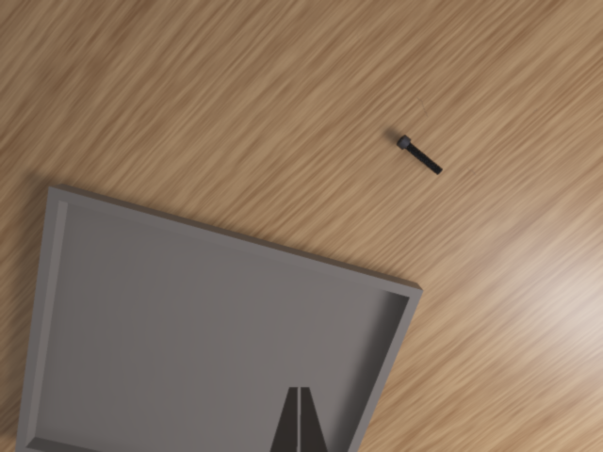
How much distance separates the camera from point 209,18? 7.7 inches
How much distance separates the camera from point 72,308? 9.1 inches
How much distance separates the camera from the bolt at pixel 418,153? 8.2 inches
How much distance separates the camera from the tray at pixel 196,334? 9.4 inches
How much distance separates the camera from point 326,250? 9.0 inches
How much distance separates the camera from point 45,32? 7.7 inches
